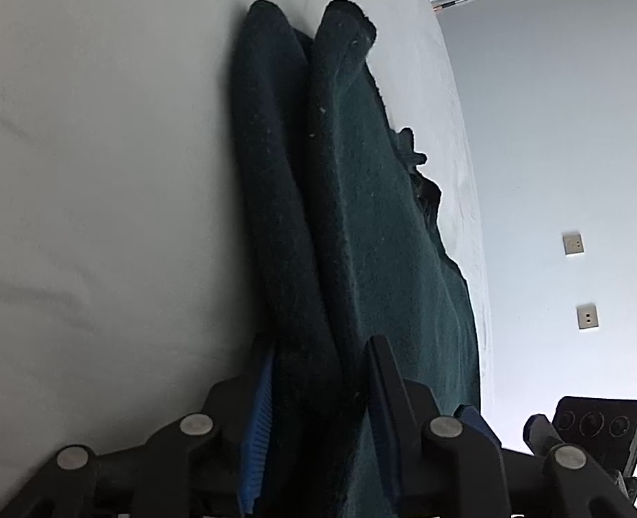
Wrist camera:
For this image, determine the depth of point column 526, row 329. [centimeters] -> It's roughly 159 cm from the lens.
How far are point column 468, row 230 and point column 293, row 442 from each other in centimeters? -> Best guess: 80 cm.
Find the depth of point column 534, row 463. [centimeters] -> Around 7 cm.
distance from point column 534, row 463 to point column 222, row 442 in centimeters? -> approx 6 cm
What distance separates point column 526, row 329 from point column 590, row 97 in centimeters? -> Roughly 131 cm in a straight line.
